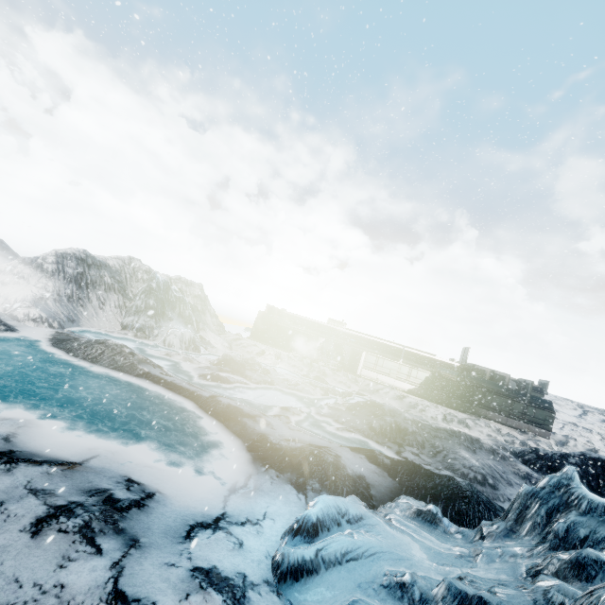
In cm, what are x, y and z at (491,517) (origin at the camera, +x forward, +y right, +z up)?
(931, 581, -662)

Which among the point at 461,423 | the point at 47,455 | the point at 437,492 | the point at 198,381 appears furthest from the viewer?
the point at 461,423

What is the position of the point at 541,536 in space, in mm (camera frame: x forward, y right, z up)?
(5684, 4485, -4396)

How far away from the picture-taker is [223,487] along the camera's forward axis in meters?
8.06

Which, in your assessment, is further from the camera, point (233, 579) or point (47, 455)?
point (47, 455)

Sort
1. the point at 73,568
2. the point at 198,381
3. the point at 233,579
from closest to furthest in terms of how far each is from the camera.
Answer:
1. the point at 73,568
2. the point at 233,579
3. the point at 198,381

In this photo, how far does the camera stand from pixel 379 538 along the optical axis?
6555mm

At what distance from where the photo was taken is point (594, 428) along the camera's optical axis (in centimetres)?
3759

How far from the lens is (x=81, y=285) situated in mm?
23109

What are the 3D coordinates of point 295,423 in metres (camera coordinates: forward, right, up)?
(15.05, -0.35, -6.05)

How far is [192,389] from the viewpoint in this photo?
14.3m

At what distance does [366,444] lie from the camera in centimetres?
1527

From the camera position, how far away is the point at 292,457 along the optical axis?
10.0m

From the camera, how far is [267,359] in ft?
97.8

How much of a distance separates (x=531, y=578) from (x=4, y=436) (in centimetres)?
1117

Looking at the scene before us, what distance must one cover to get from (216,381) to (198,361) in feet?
14.2

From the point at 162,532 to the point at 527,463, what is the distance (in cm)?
2150

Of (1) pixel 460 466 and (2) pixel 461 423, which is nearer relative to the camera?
(1) pixel 460 466

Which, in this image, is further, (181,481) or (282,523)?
(181,481)

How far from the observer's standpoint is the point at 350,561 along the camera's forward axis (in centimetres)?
586

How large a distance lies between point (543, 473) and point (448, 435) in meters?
6.27

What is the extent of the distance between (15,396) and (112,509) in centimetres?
704

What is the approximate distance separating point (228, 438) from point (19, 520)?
6.59 metres
